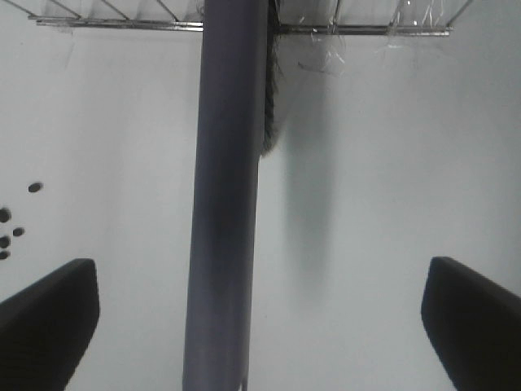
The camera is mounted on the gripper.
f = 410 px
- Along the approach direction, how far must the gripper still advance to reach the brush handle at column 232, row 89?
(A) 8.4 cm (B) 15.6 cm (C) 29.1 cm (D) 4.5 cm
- (A) 8.4 cm
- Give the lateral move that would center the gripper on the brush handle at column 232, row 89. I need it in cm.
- left: 1.1 cm
